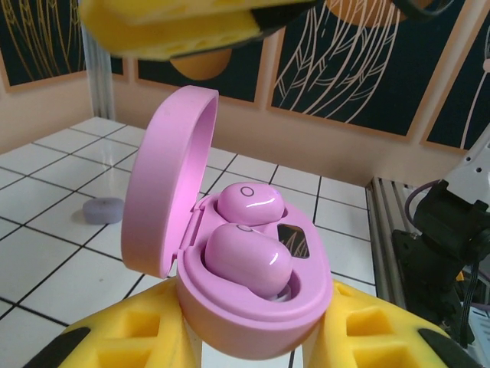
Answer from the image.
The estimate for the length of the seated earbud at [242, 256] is 2.1 cm.
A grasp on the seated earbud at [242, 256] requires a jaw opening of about 1.3 cm.
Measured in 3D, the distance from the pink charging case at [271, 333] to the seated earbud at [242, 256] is 1.7 cm.
